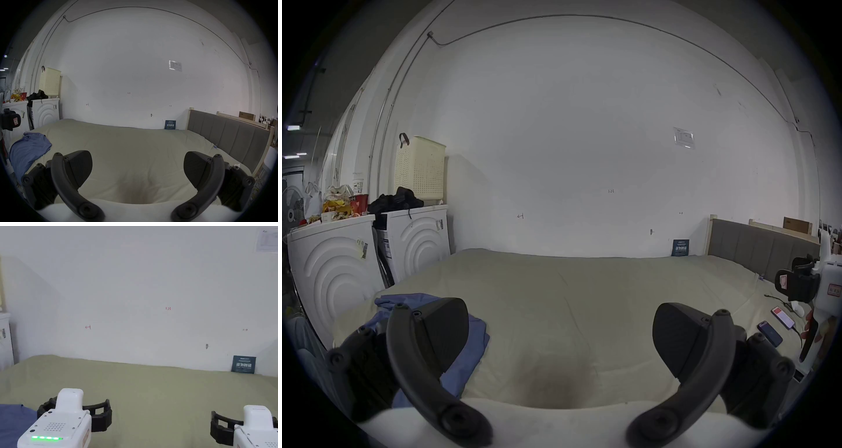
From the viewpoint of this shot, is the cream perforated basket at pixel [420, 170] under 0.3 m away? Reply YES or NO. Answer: NO.
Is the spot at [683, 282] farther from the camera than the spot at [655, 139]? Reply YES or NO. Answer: NO.
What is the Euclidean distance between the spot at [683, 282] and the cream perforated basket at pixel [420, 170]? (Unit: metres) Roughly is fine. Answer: 1.72 m.
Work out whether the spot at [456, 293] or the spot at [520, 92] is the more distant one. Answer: The spot at [520, 92].
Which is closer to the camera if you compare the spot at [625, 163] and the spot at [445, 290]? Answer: The spot at [445, 290].
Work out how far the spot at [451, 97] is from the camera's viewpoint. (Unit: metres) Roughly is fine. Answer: 1.06 m.
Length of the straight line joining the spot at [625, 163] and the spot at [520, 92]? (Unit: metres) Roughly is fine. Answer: 1.02 m.
